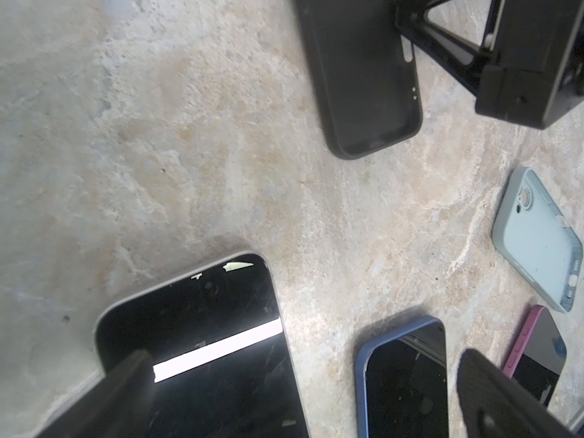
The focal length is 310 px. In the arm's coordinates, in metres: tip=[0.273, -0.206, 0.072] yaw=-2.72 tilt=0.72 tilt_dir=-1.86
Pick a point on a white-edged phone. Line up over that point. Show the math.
White-edged phone: pixel (213, 374)
Going straight down, the gripper lands at: (244, 315)
Error right in the image ≈ -0.013 m
Error up in the image ≈ -0.021 m
Image right, in the arm's axes = (cos(yaw), sin(yaw)) = (cos(-2.72), sin(-2.72)) = (-0.912, -0.409)
Image up, in the arm's axes = (-sin(yaw), cos(yaw)) = (0.409, -0.912)
Move = error right × image right + error up × image up = -0.013 × (-0.912, -0.409) + (-0.021) × (0.409, -0.912) = (0.003, 0.024) m
Goal = tip + move = (0.273, -0.206) + (0.003, 0.024) = (0.276, -0.182) m
Distance to move = √(0.003² + 0.024²) = 0.024 m
Lined up before the move (within 0.02 m)? 0.024 ≥ 0.02, so no
